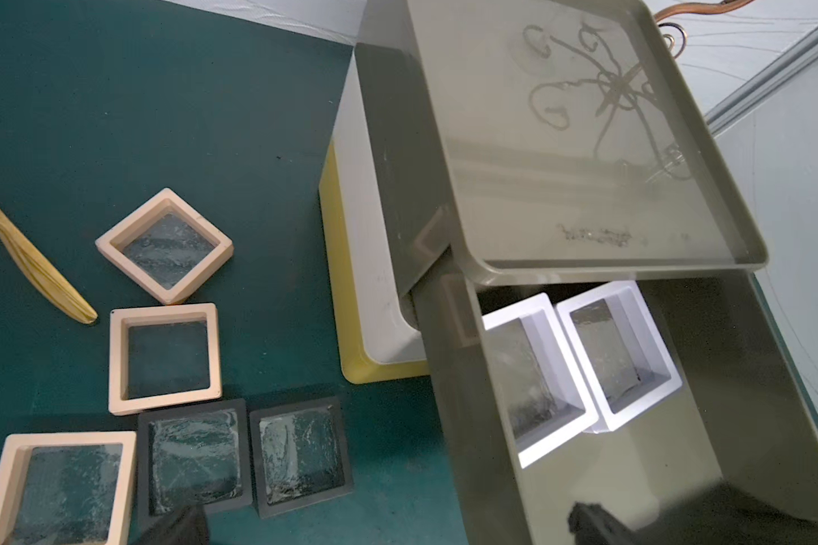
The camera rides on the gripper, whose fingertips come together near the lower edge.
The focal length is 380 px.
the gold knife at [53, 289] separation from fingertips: 12.2 inches.
